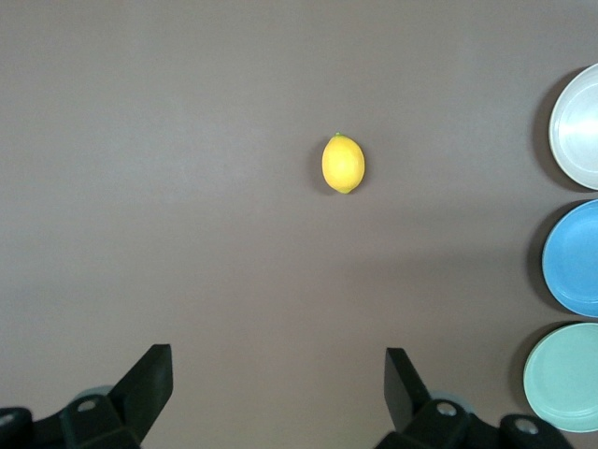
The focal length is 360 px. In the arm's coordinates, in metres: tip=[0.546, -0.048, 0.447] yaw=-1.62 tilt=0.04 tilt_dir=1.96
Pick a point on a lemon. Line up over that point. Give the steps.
Lemon: at (343, 161)
Spot straight below the gripper: (304, 238)
Offset right in the picture: about 0.062 m
Offset up in the picture: about 0.121 m
Picture right, in the arm's axes = (cos(yaw), sin(yaw)) = (cos(-1.62), sin(-1.62)) = (-0.049, -0.999)
Picture up, in the arm's axes = (-sin(yaw), cos(yaw)) = (0.999, -0.049)
Move = offset right * picture right + offset up * picture up = 0.062 * (-0.049, -0.999) + 0.121 * (0.999, -0.049) = (0.118, -0.068) m
Target = tip + move = (0.546, -0.048) + (0.118, -0.068) = (0.664, -0.116) m
Distance to move = sqrt(0.118^2 + (-0.068)^2) = 0.136 m
Lined up to begin with (within 0.02 m)? 0.136 >= 0.02, so no
